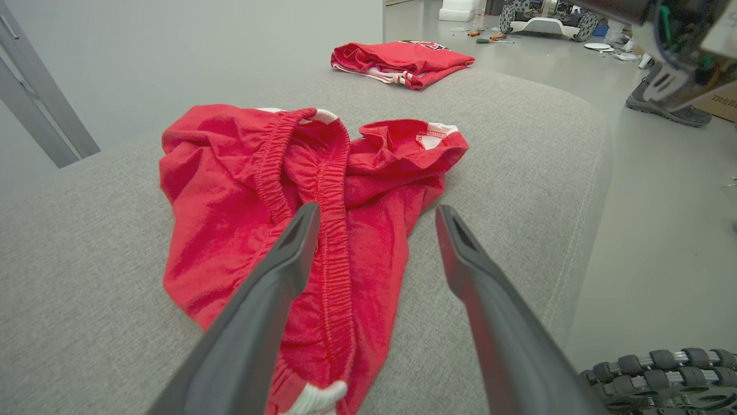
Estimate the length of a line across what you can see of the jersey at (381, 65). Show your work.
Actual span ~ 24.6 cm
Opposite edges: (331, 65), (467, 65)
Span in the image = 467 - 331 = 136 px
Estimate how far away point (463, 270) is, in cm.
7.8
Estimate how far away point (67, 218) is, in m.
0.216
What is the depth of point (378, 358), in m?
0.147
